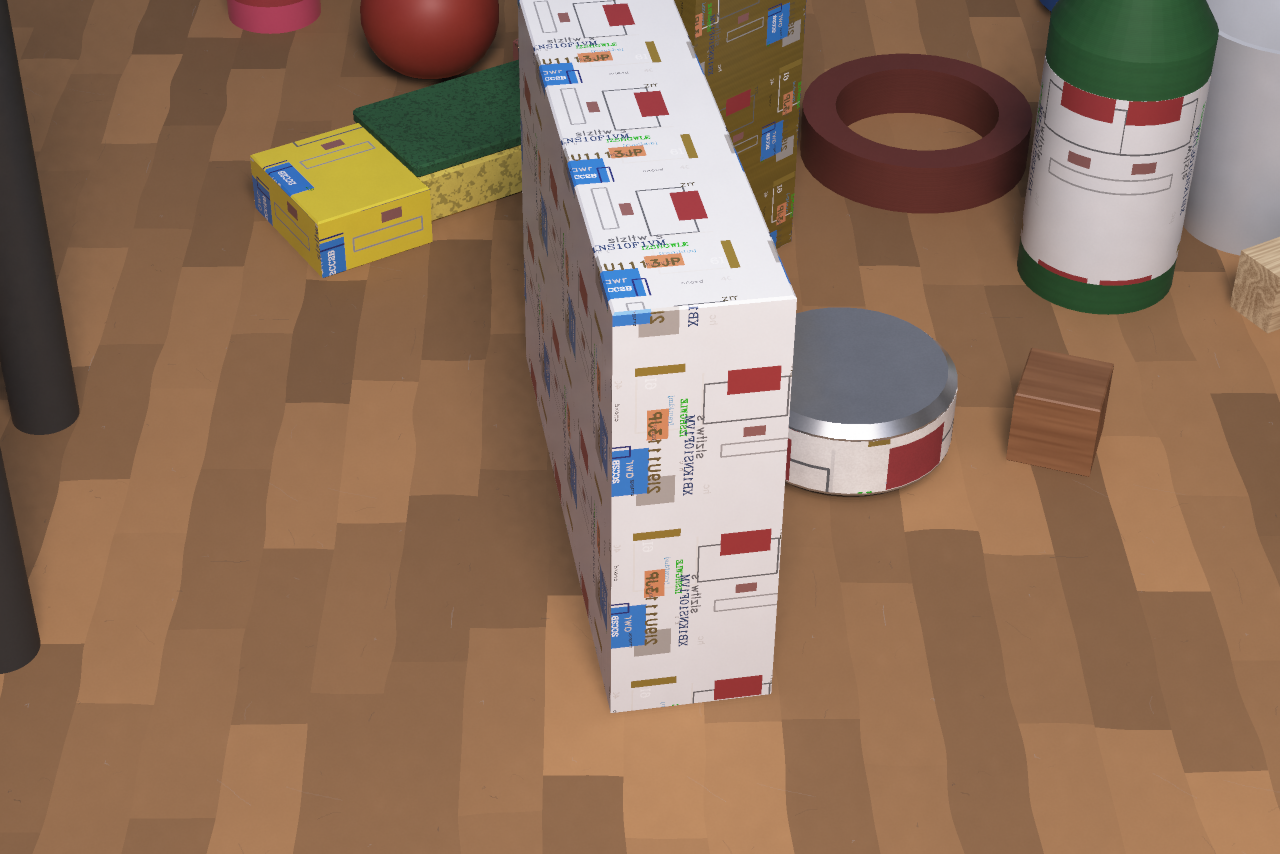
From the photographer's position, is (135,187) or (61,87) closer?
(135,187)

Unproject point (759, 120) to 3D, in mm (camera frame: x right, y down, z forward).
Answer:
(50, -129, 947)

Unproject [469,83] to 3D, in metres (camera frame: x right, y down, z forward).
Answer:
(-0.079, -0.160, 1.050)

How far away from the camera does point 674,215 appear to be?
71.1 centimetres

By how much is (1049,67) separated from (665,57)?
204 millimetres

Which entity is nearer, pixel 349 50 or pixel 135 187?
pixel 135 187

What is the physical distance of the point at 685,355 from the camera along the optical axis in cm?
68.2

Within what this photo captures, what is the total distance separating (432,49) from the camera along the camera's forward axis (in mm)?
1082

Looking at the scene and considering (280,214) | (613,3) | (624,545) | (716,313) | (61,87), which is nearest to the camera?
(716,313)

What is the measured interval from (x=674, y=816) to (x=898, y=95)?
18.57 inches

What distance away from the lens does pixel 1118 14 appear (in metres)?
0.889

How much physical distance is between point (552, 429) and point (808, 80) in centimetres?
33.4

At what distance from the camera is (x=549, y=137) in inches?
30.61

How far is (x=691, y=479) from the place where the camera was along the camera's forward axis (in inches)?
28.03

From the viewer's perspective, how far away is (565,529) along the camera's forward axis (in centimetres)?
84.6

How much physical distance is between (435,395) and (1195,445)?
0.996ft

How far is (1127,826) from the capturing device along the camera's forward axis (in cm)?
73.2

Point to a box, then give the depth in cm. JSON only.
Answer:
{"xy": [654, 350], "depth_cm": 67.8}
